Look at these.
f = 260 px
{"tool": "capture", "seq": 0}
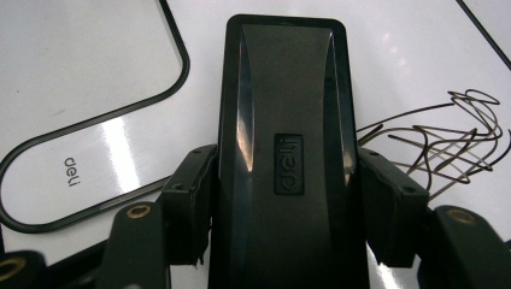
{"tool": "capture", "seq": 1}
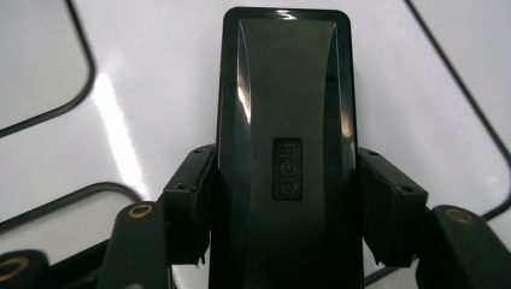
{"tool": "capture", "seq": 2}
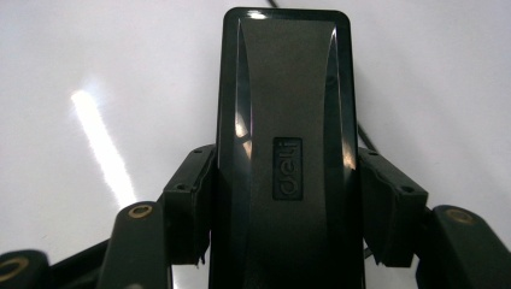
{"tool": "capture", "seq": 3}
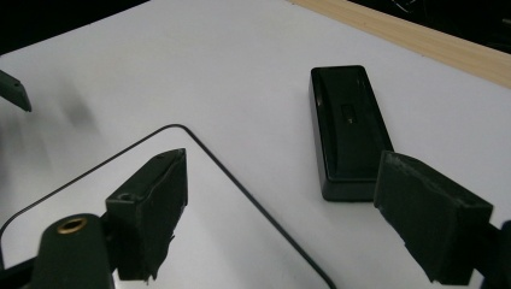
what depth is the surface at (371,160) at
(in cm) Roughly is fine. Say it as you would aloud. eighteen centimetres
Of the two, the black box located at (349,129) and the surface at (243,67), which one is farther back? the surface at (243,67)
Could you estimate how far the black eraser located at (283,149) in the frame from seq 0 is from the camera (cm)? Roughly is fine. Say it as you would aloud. eight centimetres
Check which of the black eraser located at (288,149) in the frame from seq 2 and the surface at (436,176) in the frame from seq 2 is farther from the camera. the surface at (436,176) in the frame from seq 2
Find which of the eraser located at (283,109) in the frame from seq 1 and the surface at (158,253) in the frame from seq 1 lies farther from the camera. the eraser located at (283,109) in the frame from seq 1
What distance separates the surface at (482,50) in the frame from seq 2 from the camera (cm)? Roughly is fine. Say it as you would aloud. fourteen centimetres
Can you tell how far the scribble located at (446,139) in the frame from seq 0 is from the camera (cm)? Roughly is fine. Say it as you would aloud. thirteen centimetres
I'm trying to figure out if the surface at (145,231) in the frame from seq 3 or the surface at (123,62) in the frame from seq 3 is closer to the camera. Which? the surface at (145,231) in the frame from seq 3
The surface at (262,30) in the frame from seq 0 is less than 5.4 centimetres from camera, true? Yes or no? no
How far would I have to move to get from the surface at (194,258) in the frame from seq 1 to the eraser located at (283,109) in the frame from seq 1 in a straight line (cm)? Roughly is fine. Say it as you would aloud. five centimetres
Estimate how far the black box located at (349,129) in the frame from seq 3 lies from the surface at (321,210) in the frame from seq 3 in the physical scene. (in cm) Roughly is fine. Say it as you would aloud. six centimetres
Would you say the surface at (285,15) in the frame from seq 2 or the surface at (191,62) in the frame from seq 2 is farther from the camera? the surface at (191,62) in the frame from seq 2
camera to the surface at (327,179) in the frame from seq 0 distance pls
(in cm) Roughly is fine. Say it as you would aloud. eight centimetres
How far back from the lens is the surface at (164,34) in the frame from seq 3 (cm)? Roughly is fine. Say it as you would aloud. thirty-seven centimetres
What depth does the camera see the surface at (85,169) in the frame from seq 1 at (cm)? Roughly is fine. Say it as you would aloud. eleven centimetres
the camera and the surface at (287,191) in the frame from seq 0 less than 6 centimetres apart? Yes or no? no
